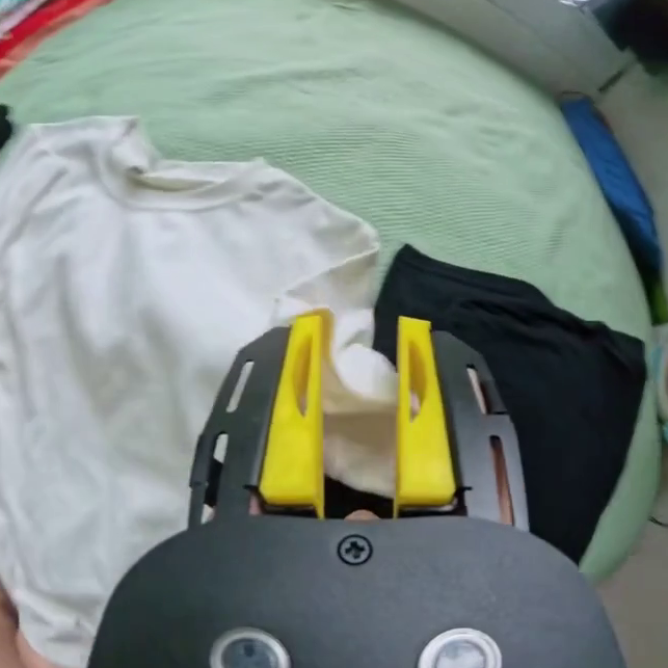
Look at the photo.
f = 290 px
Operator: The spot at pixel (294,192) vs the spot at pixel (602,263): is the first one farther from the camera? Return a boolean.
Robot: False
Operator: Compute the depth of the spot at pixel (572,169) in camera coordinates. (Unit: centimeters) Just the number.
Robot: 53.6
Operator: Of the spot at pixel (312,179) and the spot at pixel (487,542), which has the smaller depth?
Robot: spot at pixel (487,542)
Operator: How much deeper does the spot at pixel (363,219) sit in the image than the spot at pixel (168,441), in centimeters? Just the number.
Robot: 9.1
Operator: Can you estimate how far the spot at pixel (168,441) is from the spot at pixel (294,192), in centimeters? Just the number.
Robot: 25.6
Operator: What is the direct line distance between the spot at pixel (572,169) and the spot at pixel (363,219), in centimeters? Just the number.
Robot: 72.7
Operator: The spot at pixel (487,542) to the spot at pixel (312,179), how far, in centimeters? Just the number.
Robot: 32.8
